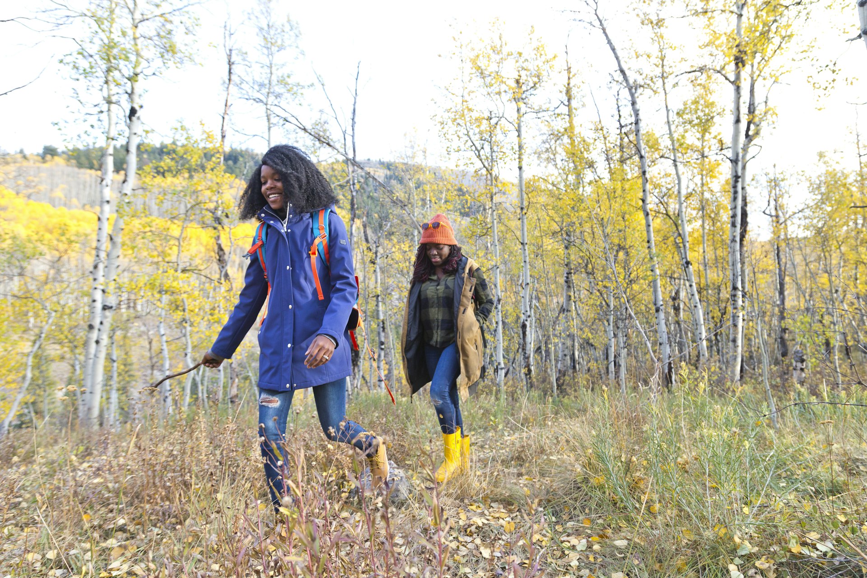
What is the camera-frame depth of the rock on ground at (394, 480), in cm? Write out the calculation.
Edges: (367, 467), (392, 504)
Real size across the view ≈ 28.4 cm
Apparent size = √((392 - 367)² + (504 - 467)²) = 45 px
Focal length ≈ 440 px
Distance from the camera = focal length × real size / apparent size = 440 × 28.4 / 45 = 277.7 cm
